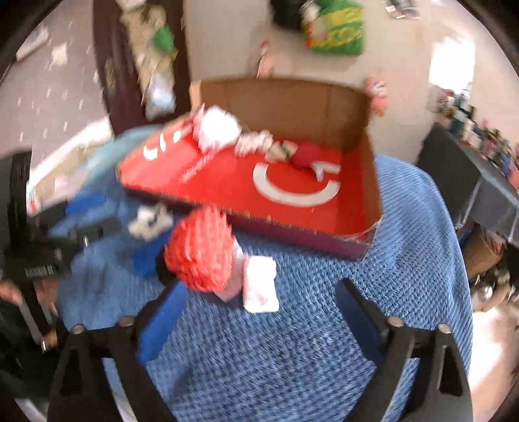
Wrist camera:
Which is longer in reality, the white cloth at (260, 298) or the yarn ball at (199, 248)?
The yarn ball

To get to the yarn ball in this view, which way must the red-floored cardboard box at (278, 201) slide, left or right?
Left

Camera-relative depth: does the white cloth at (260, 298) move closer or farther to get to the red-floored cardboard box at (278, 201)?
Farther

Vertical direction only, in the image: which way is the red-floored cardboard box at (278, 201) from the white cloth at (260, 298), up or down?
Up

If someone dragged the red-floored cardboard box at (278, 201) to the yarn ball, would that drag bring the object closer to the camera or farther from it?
Closer

